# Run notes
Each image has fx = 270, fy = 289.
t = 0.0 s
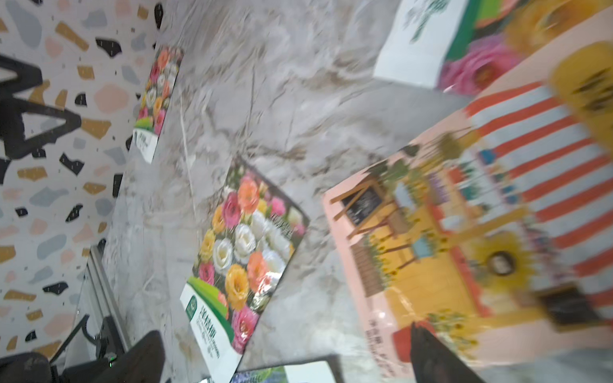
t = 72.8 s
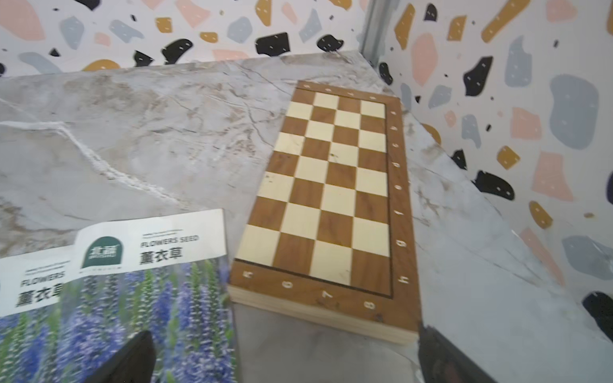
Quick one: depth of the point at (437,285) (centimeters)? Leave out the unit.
21.1
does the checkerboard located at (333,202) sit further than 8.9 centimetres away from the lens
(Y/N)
Y.
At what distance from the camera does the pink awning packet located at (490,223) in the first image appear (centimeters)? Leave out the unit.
13.5
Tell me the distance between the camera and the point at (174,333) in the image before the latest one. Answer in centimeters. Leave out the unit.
30.6
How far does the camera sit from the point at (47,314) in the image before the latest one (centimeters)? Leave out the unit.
55.7
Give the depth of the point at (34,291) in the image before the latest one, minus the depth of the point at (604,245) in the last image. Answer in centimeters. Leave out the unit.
29.0
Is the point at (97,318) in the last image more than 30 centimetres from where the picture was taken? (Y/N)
N.
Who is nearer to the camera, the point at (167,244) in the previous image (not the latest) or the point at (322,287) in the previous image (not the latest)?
point at (322,287) in the previous image (not the latest)
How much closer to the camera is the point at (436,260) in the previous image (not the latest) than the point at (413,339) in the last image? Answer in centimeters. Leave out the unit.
2.2
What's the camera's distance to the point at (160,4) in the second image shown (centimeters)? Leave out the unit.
34.3
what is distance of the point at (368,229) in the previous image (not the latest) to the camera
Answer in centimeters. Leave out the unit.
17.2
